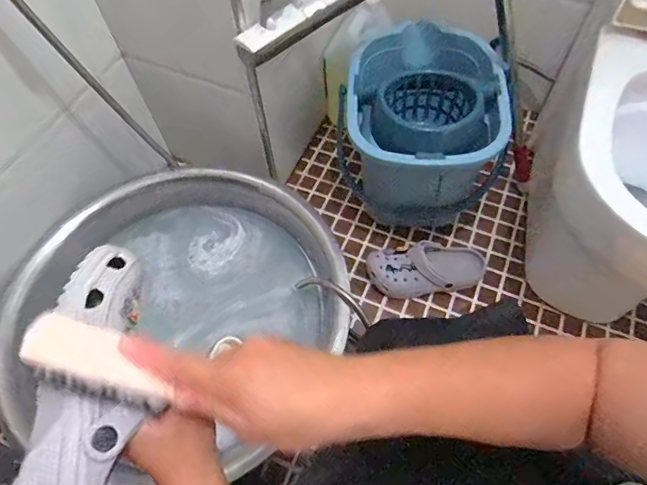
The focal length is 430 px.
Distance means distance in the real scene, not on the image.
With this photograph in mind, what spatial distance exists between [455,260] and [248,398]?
73.3cm

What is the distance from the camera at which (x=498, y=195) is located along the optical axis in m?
1.052

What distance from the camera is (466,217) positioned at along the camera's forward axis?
3.328 ft

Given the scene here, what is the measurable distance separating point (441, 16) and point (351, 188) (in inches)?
19.04

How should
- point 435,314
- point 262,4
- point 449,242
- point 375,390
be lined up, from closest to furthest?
1. point 375,390
2. point 262,4
3. point 435,314
4. point 449,242

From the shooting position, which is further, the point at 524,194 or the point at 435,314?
the point at 524,194

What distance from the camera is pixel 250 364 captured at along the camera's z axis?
276 millimetres

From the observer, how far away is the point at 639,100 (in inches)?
29.20

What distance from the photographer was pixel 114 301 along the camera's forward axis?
1.068 feet

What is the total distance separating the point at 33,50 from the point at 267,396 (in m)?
0.717

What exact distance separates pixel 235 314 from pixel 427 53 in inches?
25.90

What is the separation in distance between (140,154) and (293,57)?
1.379 feet

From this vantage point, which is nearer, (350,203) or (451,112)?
(451,112)

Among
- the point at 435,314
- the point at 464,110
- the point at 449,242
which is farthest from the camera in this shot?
the point at 449,242

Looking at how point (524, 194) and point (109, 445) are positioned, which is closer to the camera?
point (109, 445)

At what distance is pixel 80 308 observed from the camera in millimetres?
307

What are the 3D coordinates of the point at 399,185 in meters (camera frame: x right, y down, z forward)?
(0.181, -0.134, 1.028)

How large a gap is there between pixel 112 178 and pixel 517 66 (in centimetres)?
99.5

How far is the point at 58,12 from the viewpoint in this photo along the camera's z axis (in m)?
0.749

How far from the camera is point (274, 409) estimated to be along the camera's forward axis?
27.1 centimetres

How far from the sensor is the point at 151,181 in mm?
914

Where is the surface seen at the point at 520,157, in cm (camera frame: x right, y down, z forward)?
(48.8, -21.1, 106.6)

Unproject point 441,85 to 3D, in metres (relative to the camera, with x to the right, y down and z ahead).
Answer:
(0.224, -0.299, 0.825)
